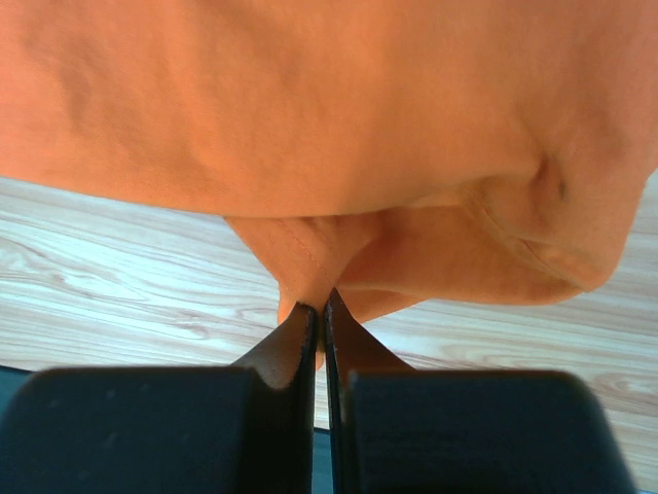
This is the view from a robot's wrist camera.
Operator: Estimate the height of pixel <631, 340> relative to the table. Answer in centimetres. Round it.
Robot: 0 cm.
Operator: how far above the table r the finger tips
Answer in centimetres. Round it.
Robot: 3 cm.
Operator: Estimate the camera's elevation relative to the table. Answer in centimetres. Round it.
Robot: 15 cm.
